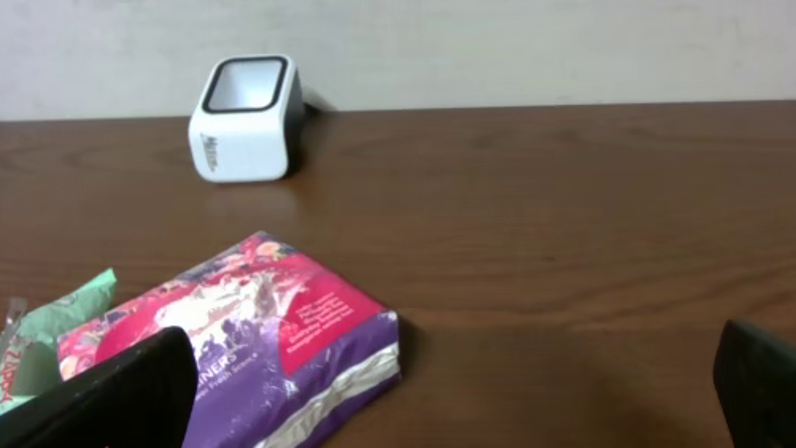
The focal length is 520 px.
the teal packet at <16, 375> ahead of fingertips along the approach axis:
0.113 metres
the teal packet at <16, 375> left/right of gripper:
left
